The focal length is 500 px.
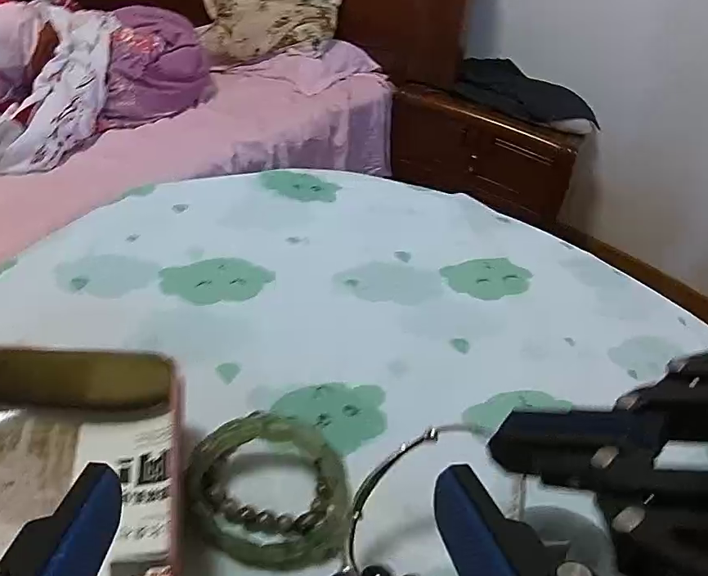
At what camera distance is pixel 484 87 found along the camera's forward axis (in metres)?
1.326

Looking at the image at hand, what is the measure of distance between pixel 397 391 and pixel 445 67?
1307 millimetres

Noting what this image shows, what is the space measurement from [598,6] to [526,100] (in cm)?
43.7

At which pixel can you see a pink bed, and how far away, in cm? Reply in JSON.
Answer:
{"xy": [26, 183], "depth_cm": 69.0}

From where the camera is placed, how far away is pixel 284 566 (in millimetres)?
170

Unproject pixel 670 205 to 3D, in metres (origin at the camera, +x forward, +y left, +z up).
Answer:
(1.392, -1.043, 0.288)

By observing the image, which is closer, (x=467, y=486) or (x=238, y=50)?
(x=467, y=486)

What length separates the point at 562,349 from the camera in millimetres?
290

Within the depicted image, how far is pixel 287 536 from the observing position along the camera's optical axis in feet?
0.590

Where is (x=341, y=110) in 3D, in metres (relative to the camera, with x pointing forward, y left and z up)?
(1.152, 0.020, 0.425)

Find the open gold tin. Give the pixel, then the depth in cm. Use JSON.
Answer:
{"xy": [26, 367], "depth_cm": 18.4}

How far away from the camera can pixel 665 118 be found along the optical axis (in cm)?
128.1

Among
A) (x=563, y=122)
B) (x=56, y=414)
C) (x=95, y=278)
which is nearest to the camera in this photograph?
(x=56, y=414)

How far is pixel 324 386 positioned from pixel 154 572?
0.405 ft

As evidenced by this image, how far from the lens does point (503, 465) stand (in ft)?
0.529

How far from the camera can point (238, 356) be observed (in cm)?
25.4

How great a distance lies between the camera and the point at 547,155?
3.893 ft

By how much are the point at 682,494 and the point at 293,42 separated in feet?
4.592

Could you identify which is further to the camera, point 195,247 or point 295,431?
point 195,247

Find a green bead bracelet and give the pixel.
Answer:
[267,490]

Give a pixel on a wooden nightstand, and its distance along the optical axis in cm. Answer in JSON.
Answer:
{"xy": [492, 150], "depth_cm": 126.2}
